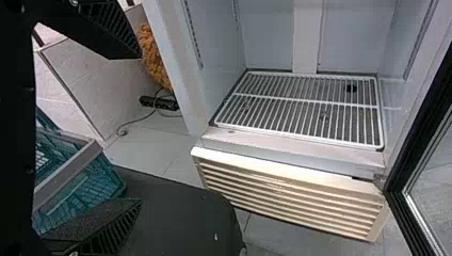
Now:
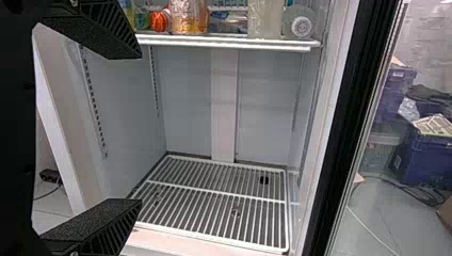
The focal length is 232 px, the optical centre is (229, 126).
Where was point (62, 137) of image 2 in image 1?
[170, 45]
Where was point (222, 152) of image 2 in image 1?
[303, 64]
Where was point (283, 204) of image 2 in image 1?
[375, 108]
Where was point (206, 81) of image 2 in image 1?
out of view
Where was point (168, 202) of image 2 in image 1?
[257, 109]
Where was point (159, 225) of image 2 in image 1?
[252, 127]
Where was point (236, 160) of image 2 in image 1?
[318, 71]
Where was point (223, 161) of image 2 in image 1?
[305, 73]
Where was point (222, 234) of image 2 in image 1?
[312, 133]
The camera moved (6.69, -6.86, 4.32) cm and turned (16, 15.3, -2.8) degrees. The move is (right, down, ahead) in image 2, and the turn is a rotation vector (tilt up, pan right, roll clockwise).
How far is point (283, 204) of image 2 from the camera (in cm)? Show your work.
Same point in image 1: (375, 108)
Lens distortion: small
Corrected for the turn = (375, 108) rotated by (-16, -15.3, 2.8) degrees = (300, 177)
Parallax in y = 177 - 204 = -27 px
Pixels from centre = 177 - 126 = 51 px
Depth = (focal length · move down - pixels from centre · move ahead) / parallax = (232 · (-6.86) - 51 · 4.32) / (-27) = (-1591.52 - 220.32) / (-27) = -1811.84 / (-27) = 67.1 cm
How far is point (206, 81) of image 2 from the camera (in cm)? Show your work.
Same point in image 1: out of view, so can't triangulate
Depth ≈ 77.4 cm
